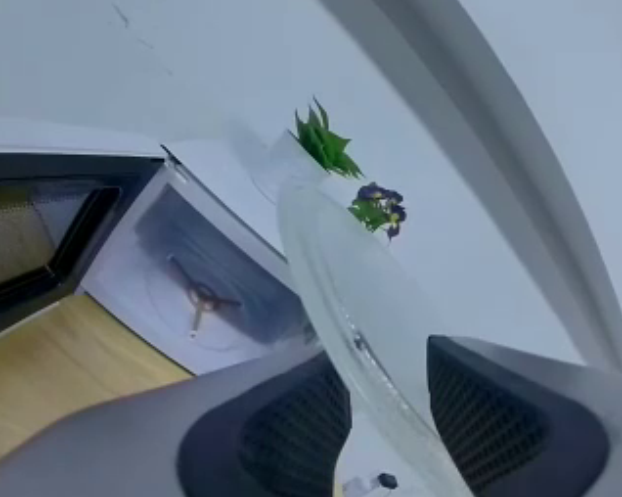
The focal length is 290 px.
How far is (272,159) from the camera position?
0.460 m

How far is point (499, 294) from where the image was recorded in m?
0.780

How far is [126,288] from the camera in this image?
419mm

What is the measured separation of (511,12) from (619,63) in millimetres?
376

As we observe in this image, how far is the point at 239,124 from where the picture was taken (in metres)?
0.608

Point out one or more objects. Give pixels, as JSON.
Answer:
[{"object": "plate", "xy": [343, 280]}]

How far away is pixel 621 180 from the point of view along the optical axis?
19.42 inches

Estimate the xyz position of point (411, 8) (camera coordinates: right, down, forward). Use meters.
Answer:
(0.201, -0.538, 0.502)

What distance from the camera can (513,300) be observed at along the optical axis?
0.792 metres

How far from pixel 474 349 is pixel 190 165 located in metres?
0.345

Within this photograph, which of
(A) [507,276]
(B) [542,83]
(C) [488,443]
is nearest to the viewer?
(C) [488,443]

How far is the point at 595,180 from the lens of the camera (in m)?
0.492

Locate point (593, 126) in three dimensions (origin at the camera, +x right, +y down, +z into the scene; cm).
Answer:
(64.7, -27.1, 44.6)

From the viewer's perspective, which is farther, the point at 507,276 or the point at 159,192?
the point at 507,276

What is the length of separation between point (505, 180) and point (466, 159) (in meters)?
0.141

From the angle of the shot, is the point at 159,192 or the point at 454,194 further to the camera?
the point at 454,194

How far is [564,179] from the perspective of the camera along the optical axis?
0.500 meters

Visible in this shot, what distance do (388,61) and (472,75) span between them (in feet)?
0.654
